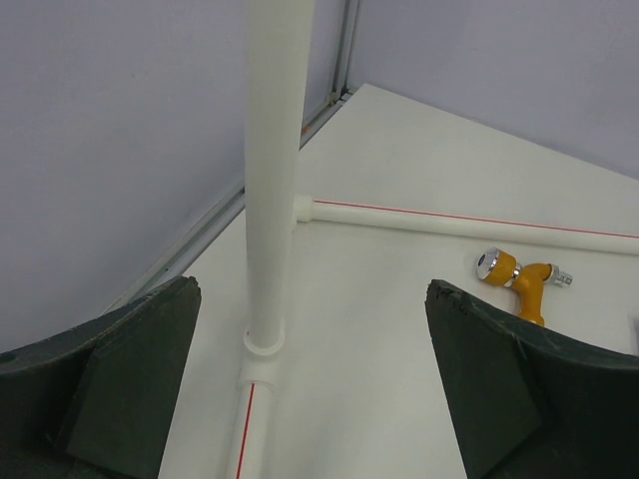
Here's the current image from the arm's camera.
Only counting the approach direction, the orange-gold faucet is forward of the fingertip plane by 162 mm.
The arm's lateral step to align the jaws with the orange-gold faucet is 195 mm to the right.
